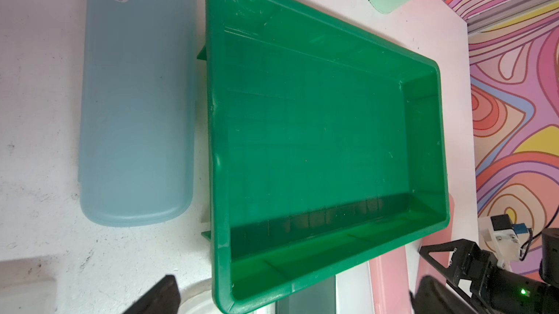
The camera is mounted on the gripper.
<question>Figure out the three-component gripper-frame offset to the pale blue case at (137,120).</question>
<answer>12.0 cm left, 2.3 cm up, 11.5 cm forward</answer>
